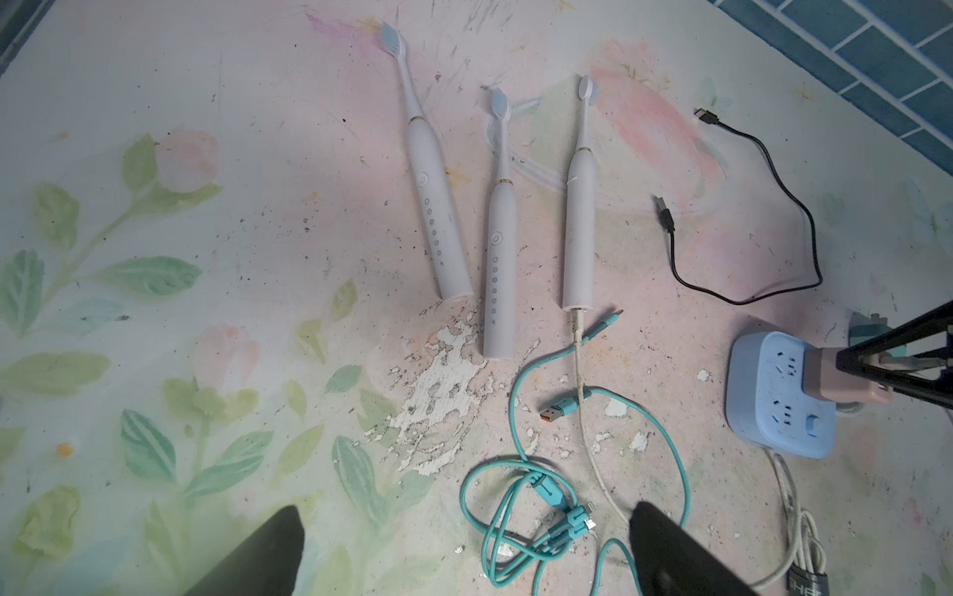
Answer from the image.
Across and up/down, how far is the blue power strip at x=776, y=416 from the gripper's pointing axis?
right 27.1 centimeters, down 11.4 centimeters

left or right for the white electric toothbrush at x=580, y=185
right

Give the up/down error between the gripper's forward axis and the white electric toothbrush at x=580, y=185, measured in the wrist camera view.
up 5.5 centimeters

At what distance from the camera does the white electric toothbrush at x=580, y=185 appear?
roughly 28.5 centimeters

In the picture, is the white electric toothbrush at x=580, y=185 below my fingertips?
no

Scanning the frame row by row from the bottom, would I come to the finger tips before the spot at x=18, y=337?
yes

